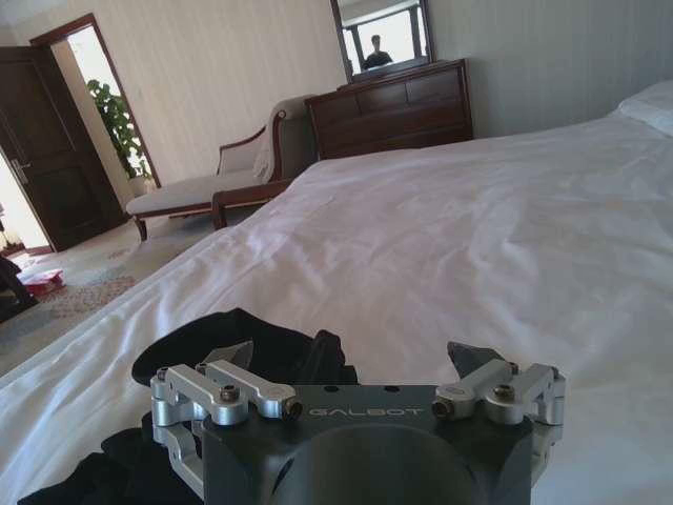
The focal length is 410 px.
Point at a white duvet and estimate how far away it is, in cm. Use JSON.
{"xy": [524, 246], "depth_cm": 59.7}
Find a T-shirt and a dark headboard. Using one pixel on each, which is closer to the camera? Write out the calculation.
T-shirt: at (380, 58), depth ≈ 320.6 cm
Dark headboard: at (416, 107), depth ≈ 284.0 cm
Depths: 284.0 < 320.6
Answer: dark headboard
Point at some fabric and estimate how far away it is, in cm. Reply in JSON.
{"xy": [650, 105], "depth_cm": 112.5}
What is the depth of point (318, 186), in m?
1.300
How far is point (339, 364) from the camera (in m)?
0.362
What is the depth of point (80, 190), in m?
4.507
